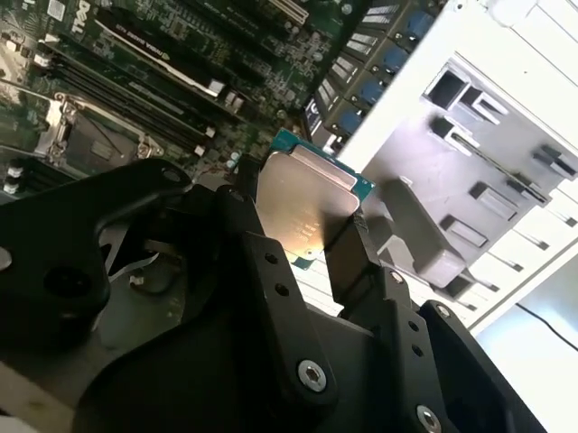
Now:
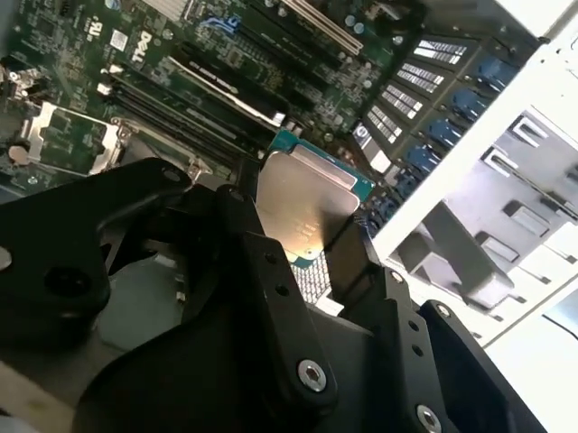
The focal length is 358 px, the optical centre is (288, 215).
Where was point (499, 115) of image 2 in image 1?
[421, 69]
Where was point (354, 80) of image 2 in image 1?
[304, 53]
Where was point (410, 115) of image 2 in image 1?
[347, 81]
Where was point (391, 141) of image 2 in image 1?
[329, 109]
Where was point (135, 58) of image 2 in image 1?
[74, 28]
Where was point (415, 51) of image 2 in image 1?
[364, 20]
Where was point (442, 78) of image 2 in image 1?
[376, 39]
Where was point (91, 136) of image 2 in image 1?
[36, 113]
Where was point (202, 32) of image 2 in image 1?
[143, 1]
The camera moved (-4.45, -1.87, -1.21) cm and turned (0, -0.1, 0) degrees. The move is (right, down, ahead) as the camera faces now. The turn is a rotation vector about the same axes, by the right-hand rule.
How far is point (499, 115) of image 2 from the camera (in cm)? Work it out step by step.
Match in image 1: (421, 69)
Lens distortion: small
With the camera's turn undone = (421, 69) rotated by (0, 0.1, 0) degrees = (422, 69)
Shift in x = 422 - 499 = -77 px
Pixels from centre = 422 - 288 = 134 px
Depth = (focal length · move right - pixels from centre · move ahead) / shift = (358 · (-4.45) - 134 · (-1.21)) / (-77) = (-1593.1 - (-162.14)) / (-77) = -1430.96 / (-77) = 18.6 cm
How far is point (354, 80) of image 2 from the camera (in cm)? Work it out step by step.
Match in image 1: (304, 53)
Lens distortion: small
With the camera's turn undone = (304, 53) rotated by (0, 0.1, 0) degrees = (305, 53)
Shift in x = 305 - 354 = -49 px
Pixels from centre = 305 - 288 = 17 px
Depth = (focal length · move right - pixels from centre · move ahead) / shift = (358 · (-4.45) - 17 · (-1.21)) / (-49) = (-1593.1 - (-20.57)) / (-49) = -1572.53 / (-49) = 32.1 cm
